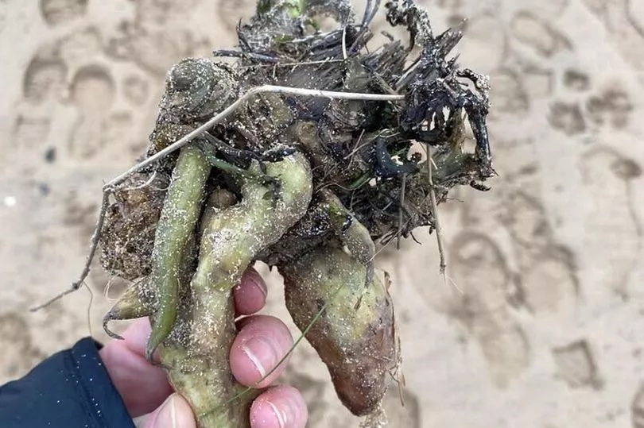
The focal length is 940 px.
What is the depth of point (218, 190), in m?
0.26
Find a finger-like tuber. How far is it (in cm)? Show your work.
Pixel: (345, 323)
Opposite edges: (313, 252), (377, 407)
Size in pixels = √((377 − 313)² + (407 − 252)²) = 168 px
Real size ≈ 4.9 cm
Depth = focal length × real size ÷ size in pixels = 940 × 4.9 ÷ 168 = 27.4 cm
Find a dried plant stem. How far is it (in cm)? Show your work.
Pixel: (189, 139)
Opposite edges: (33, 307), (393, 94)
Size in pixels = √((393 − 33)² + (307 − 94)²) = 418 px
Real size ≈ 10.7 cm
Depth = focal length × real size ÷ size in pixels = 940 × 10.7 ÷ 418 = 24.1 cm
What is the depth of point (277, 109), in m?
0.26
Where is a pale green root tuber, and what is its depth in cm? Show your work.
Pixel: (176, 237)
Opposite edges: (150, 360), (193, 147)
Size in pixels = √((193 − 150)² + (360 − 147)²) = 217 px
Real size ≈ 5.7 cm
Depth = focal length × real size ÷ size in pixels = 940 × 5.7 ÷ 217 = 24.7 cm
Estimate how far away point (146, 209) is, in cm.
25.7
